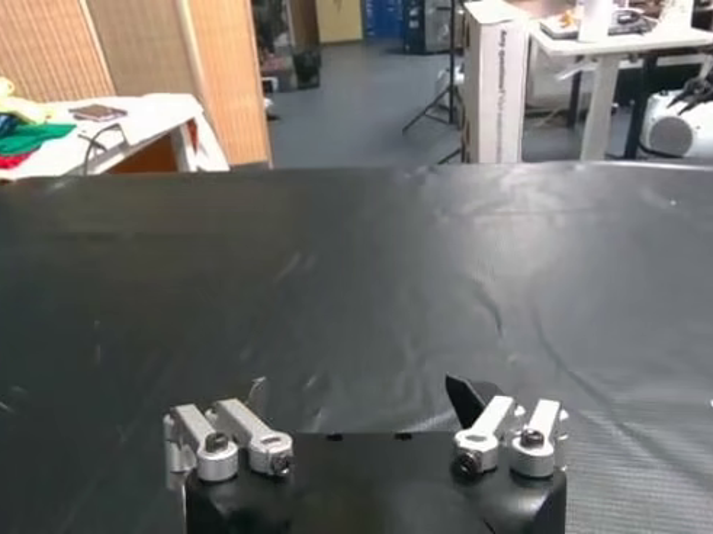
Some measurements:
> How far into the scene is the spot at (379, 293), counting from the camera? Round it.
About 41 cm from the camera.
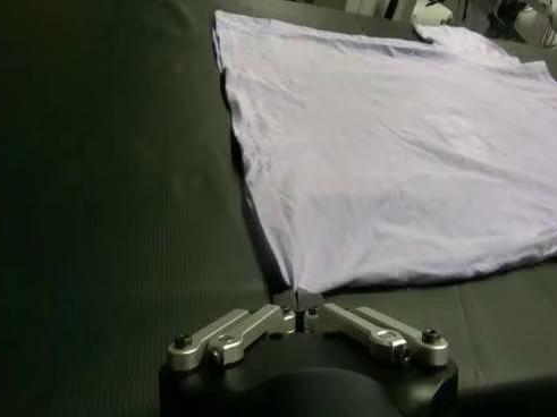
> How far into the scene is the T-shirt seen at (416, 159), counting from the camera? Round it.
About 36 cm from the camera.
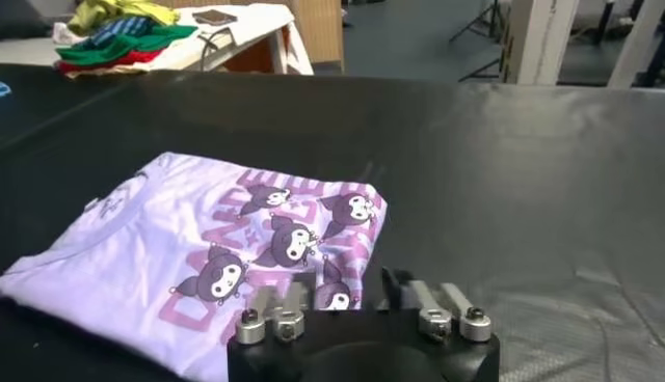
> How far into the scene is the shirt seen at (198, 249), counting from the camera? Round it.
About 27 cm from the camera.
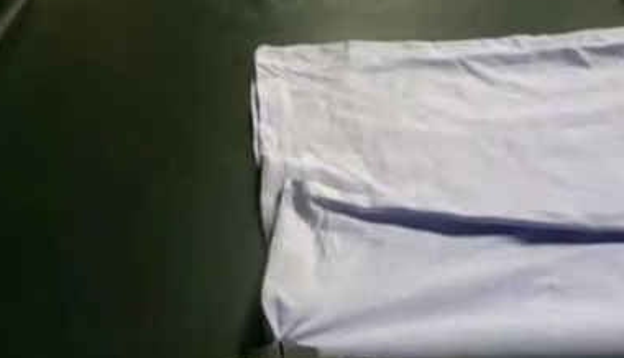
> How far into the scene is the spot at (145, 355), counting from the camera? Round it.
About 24 cm from the camera.
